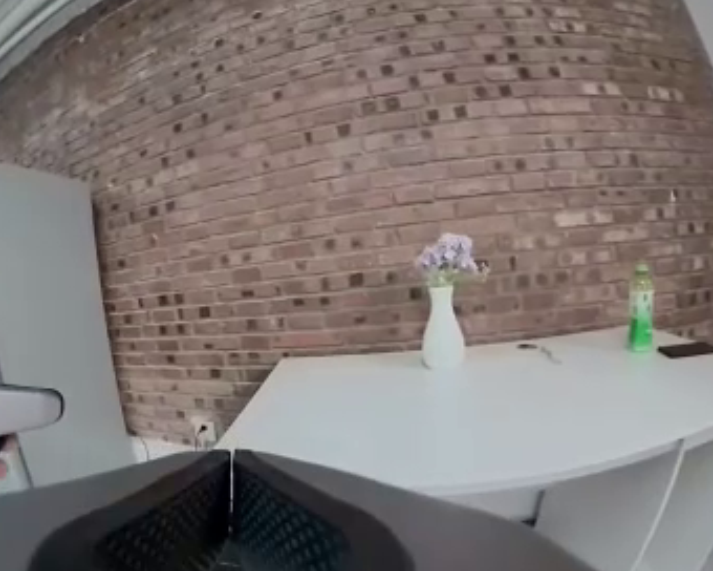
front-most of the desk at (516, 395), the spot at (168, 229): desk at (516, 395)
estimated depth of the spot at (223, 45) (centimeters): 94.7
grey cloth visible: no
